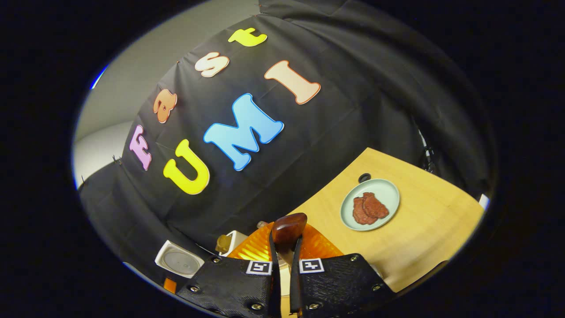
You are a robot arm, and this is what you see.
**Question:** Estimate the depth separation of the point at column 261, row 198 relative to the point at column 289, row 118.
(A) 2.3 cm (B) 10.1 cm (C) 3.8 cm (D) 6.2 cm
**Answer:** (B) 10.1 cm

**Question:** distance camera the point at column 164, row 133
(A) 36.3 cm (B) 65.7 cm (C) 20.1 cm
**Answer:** (B) 65.7 cm

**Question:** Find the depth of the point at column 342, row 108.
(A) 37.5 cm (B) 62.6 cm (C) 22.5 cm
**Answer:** (B) 62.6 cm

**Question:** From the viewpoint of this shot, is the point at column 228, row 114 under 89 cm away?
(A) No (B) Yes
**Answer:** (B) Yes

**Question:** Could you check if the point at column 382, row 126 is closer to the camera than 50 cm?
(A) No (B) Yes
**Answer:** (A) No

